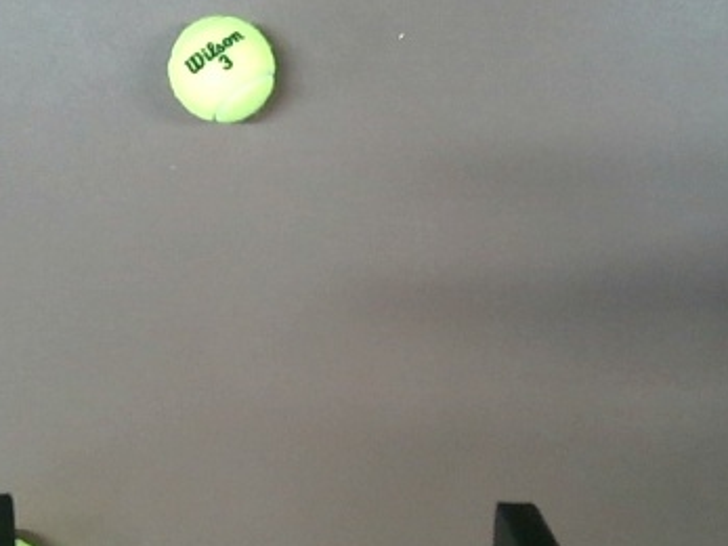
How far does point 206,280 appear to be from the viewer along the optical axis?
0.59 meters

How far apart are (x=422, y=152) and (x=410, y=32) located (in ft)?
0.27

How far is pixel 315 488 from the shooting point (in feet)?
2.09

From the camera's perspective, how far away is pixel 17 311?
0.59 meters

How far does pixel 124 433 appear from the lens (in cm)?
61.8

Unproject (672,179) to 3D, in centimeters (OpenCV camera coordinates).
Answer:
(21.9, -6.7, 59.3)

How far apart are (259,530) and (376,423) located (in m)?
0.13

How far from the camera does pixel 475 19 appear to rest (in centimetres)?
56.0

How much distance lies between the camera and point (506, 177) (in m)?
0.59

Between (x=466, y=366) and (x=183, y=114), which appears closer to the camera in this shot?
(x=183, y=114)

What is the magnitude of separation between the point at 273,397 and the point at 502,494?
19.3cm

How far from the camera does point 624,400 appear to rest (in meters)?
0.63

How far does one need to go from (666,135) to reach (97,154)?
404mm

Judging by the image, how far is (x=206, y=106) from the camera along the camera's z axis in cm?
51.3

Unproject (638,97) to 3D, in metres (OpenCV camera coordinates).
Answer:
(0.192, -0.123, 0.578)

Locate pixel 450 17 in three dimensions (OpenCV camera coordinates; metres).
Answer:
(0.059, -0.176, 0.559)

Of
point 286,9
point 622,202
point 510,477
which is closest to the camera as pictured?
point 286,9

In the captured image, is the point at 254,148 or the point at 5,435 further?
the point at 5,435

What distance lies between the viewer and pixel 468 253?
0.60 meters

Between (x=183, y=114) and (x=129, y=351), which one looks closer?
(x=183, y=114)

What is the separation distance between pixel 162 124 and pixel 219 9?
0.294 ft

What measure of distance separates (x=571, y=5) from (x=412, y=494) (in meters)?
0.38

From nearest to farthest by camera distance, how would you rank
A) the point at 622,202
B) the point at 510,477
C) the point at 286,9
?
the point at 286,9
the point at 622,202
the point at 510,477
